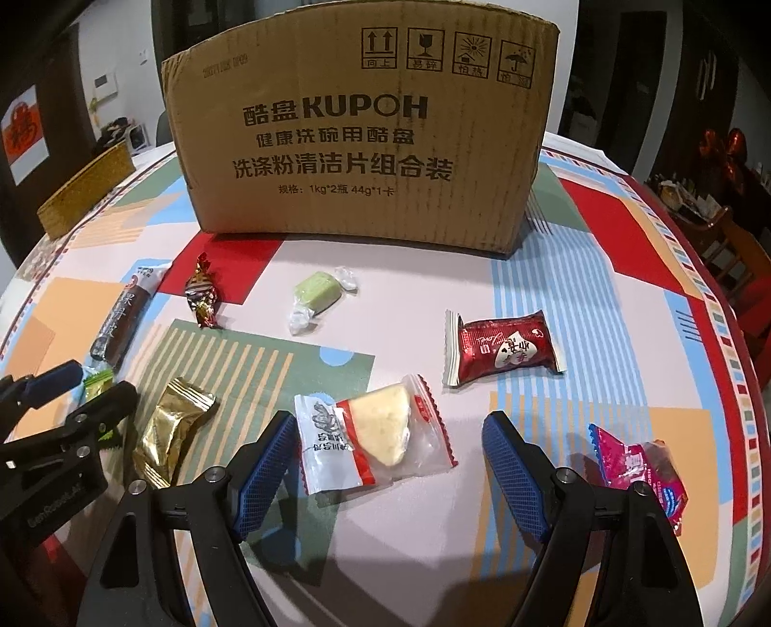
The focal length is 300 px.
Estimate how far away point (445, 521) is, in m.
0.097
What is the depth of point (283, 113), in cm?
12.2
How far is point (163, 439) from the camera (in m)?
0.101
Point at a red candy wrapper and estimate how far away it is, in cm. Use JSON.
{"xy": [483, 347], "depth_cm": 12.5}
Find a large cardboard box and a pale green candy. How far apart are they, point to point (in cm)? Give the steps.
Large cardboard box: pixel (397, 118), depth ≈ 12.1 cm
Pale green candy: pixel (319, 290), depth ≈ 15.4 cm
Offset in the image plane ≈ 9.4 cm
Depth offset = 15.4 − 12.1 = 3.3 cm
Total distance = √(offset in the image plane² + depth offset²) = √(9.4² + 3.3²) = 10.0 cm
